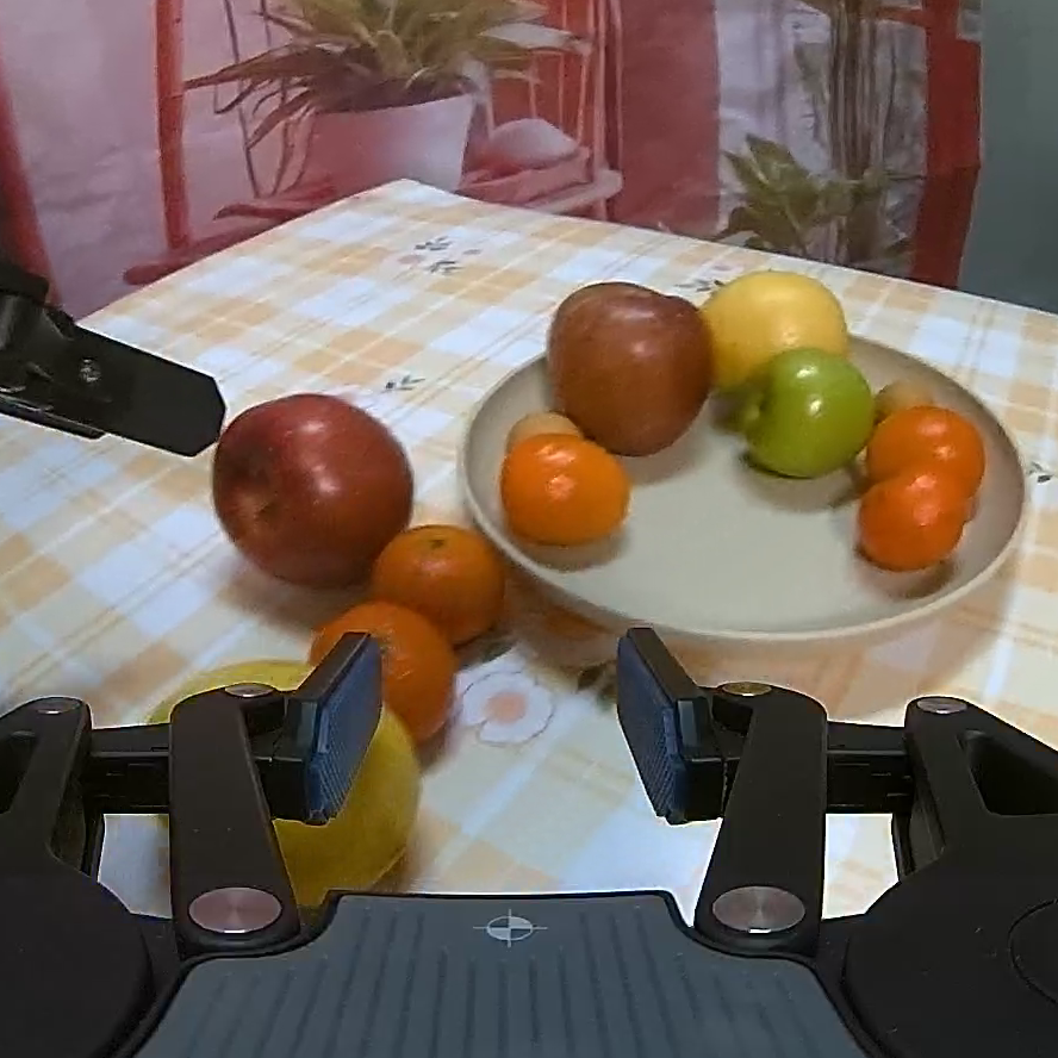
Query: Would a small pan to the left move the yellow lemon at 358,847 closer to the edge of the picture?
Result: no
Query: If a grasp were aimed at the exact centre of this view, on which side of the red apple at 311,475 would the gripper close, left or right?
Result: right
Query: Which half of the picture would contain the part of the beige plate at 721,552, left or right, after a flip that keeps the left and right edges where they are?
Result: right
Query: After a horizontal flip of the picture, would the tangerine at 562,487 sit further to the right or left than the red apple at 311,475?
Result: left
